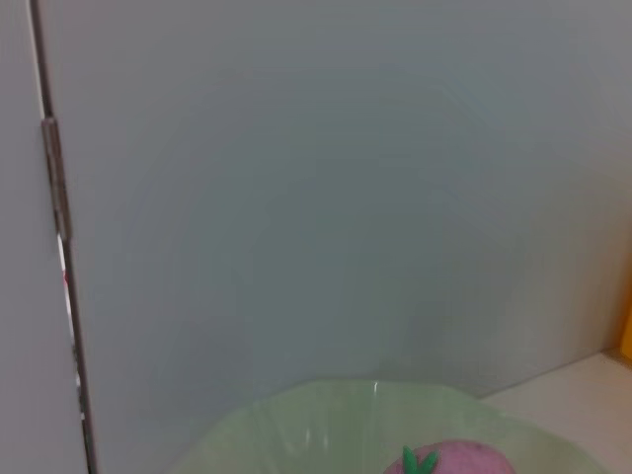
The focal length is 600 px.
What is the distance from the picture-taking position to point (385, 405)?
1.016 feet

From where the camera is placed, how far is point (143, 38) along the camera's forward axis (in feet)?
0.688

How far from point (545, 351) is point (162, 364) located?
27.7cm

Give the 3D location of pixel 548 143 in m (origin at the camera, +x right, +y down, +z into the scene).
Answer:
(0.134, -0.054, 0.339)

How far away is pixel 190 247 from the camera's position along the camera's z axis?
0.817ft

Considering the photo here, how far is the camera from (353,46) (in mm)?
252

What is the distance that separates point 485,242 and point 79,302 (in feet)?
0.720

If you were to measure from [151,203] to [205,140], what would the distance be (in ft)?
0.106

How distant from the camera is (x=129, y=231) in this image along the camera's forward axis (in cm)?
23.4

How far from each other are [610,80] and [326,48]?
193mm

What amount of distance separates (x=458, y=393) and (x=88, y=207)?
20.3 cm

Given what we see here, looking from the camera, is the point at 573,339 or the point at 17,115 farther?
the point at 573,339

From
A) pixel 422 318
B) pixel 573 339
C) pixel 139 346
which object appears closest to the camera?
pixel 139 346

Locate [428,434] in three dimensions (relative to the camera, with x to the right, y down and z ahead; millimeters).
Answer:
(60, 98, 304)

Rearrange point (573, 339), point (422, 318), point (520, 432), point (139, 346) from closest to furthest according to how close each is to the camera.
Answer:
point (139, 346), point (520, 432), point (422, 318), point (573, 339)

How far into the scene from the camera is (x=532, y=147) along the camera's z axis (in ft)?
1.094

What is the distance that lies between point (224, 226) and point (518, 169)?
0.175 m

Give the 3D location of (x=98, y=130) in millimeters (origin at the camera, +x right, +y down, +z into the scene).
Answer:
(-75, -39, 215)

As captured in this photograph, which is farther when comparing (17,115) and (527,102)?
(527,102)

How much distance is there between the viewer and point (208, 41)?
221 millimetres

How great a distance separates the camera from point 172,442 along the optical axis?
283 millimetres

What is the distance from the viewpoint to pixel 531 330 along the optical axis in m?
0.401
